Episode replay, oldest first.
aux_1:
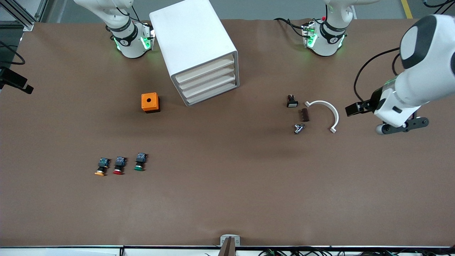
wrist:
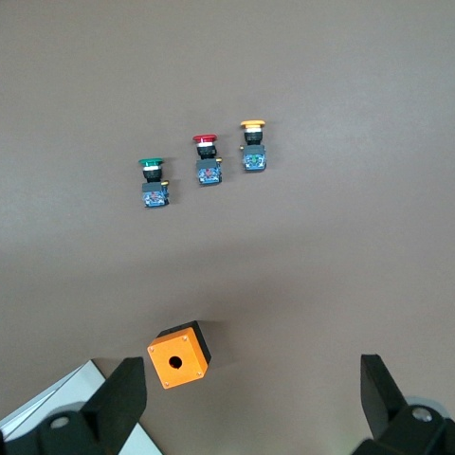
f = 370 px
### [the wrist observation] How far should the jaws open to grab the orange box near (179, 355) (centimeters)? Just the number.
8.4

